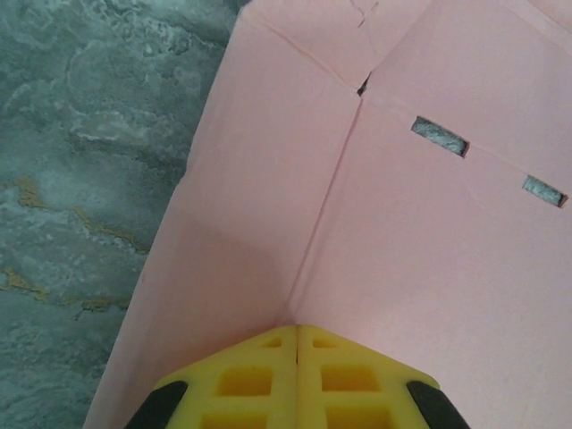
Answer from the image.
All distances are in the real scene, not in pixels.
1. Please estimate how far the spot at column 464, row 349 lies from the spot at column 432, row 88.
Around 0.082 meters, point to point.
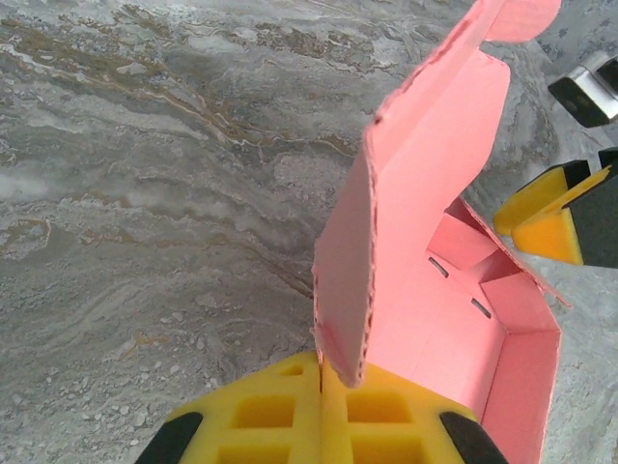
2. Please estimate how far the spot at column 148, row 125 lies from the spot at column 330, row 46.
Around 0.179 meters, point to point.
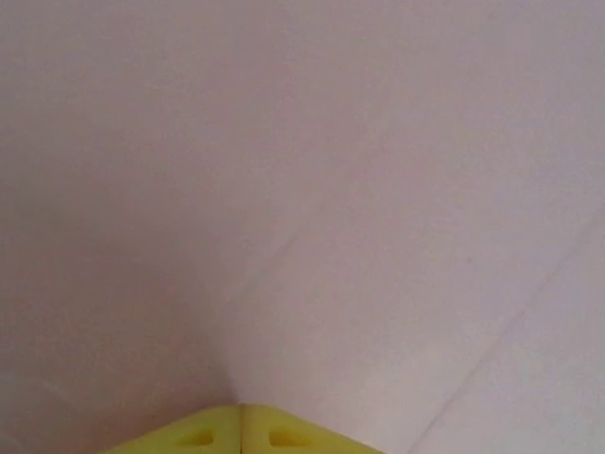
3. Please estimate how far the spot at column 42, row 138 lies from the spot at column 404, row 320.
Around 0.063 meters, point to point.
